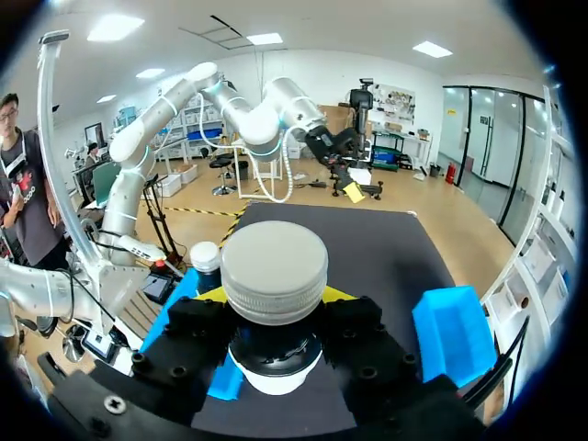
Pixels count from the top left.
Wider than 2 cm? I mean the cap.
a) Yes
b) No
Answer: a) Yes
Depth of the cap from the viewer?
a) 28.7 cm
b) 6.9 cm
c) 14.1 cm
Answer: b) 6.9 cm
